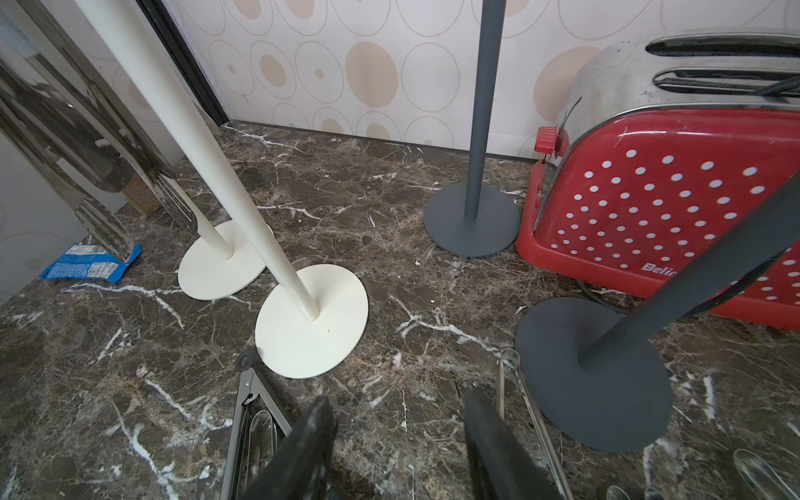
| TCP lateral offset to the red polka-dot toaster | 20 cm right |
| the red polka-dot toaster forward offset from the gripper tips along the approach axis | 16 cm |
